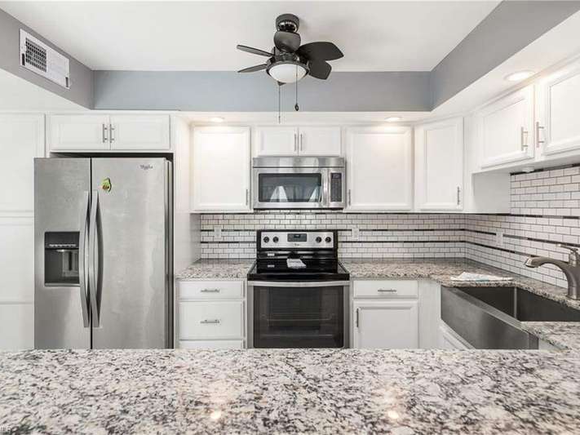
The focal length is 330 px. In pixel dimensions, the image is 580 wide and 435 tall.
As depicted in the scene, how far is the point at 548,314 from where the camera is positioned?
1846mm

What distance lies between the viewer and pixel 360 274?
2.49 m

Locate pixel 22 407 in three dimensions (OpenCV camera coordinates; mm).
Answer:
(-551, 392, 676)

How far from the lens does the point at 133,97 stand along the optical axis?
2482 mm

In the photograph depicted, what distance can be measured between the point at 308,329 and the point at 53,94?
2351 mm

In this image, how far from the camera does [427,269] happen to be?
2.62 metres

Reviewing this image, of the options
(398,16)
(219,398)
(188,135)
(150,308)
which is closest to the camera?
(219,398)

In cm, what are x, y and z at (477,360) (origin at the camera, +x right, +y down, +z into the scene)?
(50, 38, 86)

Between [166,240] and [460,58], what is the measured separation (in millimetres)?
2294

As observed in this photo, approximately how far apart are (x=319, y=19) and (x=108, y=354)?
1.81 metres

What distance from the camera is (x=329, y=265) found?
283 centimetres

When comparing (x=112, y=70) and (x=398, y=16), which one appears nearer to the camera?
(x=398, y=16)

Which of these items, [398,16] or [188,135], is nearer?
[398,16]

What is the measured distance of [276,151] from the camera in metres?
2.74

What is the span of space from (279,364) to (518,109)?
204cm

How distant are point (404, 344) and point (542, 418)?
1.97 meters

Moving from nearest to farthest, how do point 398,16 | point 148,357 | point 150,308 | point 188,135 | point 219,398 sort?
point 219,398 < point 148,357 < point 398,16 < point 150,308 < point 188,135

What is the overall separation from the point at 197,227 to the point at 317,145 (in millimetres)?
1330

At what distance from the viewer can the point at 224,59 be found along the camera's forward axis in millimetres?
2296

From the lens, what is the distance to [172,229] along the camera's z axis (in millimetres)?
2404

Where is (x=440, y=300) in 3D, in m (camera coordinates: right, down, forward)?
(1.09, 0.60, 2.33)

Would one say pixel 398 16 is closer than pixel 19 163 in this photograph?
Yes

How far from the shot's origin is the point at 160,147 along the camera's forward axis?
2466 mm
